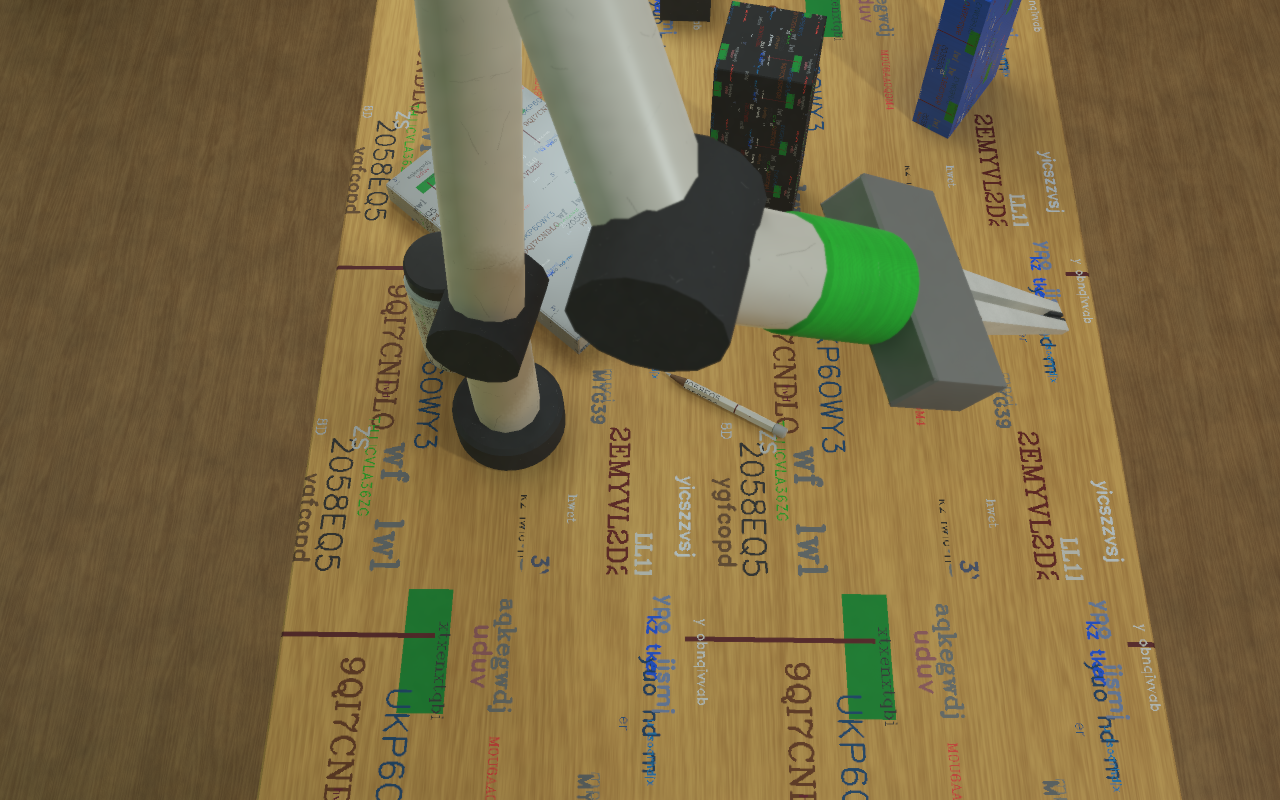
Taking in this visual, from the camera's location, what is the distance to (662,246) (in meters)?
0.486

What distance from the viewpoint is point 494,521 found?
100.4 centimetres

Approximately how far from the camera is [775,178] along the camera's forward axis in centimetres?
104.7

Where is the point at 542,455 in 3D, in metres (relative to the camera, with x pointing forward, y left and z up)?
(1.017, 0.077, -0.044)

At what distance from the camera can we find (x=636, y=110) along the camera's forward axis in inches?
19.11

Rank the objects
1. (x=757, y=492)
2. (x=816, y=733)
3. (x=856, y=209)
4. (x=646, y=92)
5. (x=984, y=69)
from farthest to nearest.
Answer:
(x=984, y=69)
(x=757, y=492)
(x=816, y=733)
(x=856, y=209)
(x=646, y=92)

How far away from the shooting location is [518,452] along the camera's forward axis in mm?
996

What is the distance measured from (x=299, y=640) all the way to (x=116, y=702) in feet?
2.856

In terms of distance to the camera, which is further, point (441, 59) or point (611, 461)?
point (611, 461)

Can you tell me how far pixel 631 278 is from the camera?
0.479m

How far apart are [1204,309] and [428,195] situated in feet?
4.383

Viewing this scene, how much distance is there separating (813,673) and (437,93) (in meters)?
0.514

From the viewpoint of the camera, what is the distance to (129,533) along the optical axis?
179.6 centimetres

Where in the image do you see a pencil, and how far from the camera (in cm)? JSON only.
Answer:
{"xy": [731, 406], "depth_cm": 104.0}

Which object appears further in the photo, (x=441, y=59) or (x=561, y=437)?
(x=561, y=437)

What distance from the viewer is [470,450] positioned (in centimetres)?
101.2

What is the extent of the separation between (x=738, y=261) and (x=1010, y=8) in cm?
72.2

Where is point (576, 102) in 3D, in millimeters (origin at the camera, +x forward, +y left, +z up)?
(487, 24, 113)
